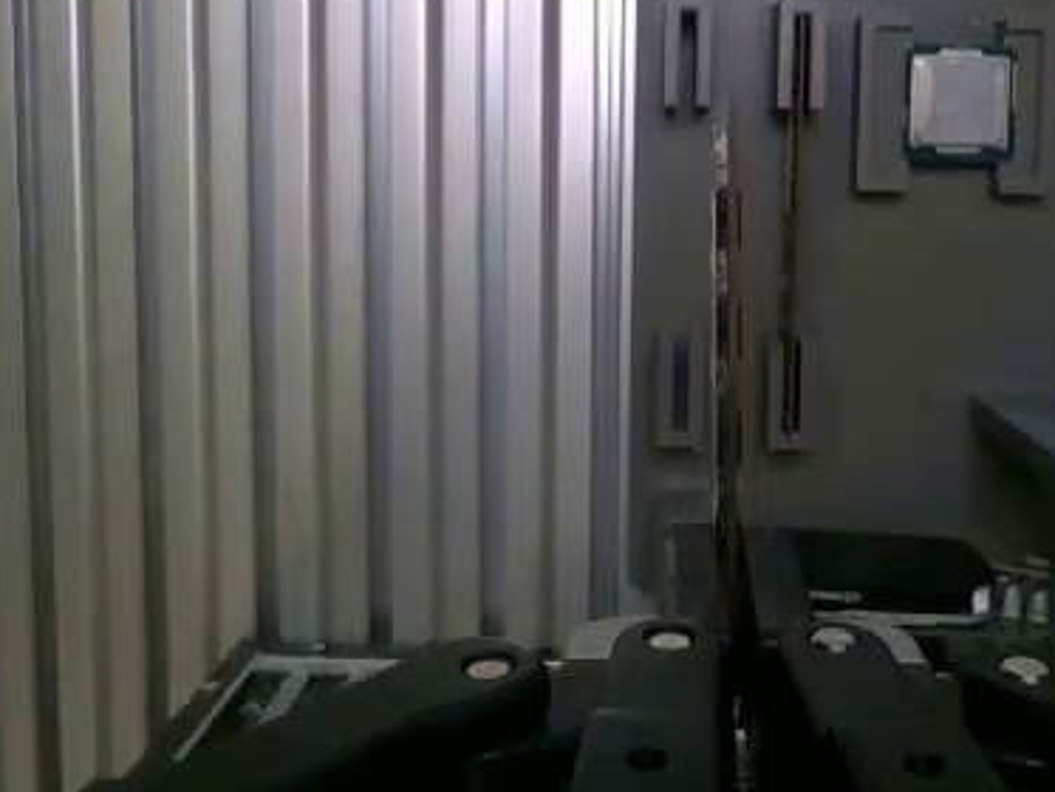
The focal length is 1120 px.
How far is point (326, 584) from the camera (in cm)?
39.4
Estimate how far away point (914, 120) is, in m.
0.360
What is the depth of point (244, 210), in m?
0.381
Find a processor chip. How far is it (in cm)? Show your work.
Position in the image: (960, 89)
Opposite edges: (958, 49), (958, 159)
Size in the image = 159 - 49 = 110 px
True size: about 3.5 cm
Depth = focal length * true size / size in the image = 1120 * 3.5 / 110 = 35.6 cm
